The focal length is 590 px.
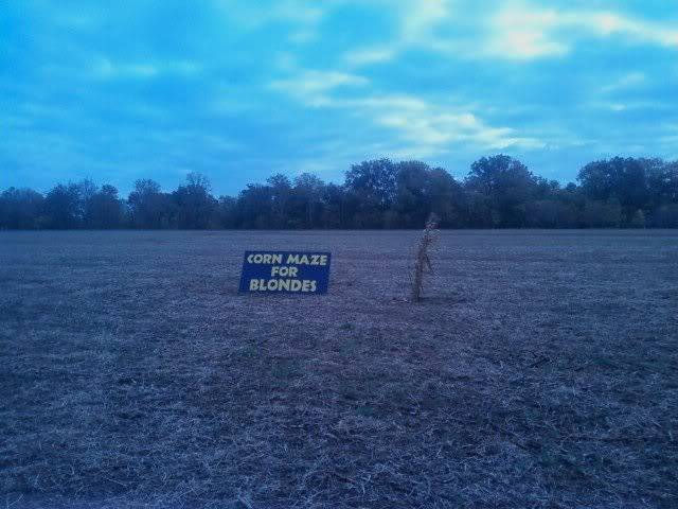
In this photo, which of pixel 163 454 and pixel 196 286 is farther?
pixel 196 286

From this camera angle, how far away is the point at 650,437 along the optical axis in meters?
5.31

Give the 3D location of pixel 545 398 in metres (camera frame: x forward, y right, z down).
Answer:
(6.33, 2.19, 1.53)

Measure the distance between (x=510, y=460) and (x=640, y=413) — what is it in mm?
1811

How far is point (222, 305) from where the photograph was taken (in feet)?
40.2

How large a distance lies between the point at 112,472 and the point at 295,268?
9.40 meters

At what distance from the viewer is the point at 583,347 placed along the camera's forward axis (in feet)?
27.3

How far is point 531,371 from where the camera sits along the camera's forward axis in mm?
7258

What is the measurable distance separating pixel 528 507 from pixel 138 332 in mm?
7141

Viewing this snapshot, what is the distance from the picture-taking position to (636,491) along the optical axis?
4.41 metres

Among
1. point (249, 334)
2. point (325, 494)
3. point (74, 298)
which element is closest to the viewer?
point (325, 494)

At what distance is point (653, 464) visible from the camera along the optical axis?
4824 mm

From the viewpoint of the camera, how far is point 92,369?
297 inches

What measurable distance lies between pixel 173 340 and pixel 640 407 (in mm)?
6318

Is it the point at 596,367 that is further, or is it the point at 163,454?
the point at 596,367

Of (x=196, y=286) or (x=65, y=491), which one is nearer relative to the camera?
(x=65, y=491)

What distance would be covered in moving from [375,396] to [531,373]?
207 centimetres

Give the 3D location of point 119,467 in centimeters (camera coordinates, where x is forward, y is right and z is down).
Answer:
(490, -181, 175)

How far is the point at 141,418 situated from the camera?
5.93 metres

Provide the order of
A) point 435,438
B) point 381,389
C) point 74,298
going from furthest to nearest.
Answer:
point 74,298, point 381,389, point 435,438

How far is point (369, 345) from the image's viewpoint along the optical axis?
28.1ft

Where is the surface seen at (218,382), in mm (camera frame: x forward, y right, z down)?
(6969, -1409, 1496)

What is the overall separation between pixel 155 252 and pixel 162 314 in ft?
70.0
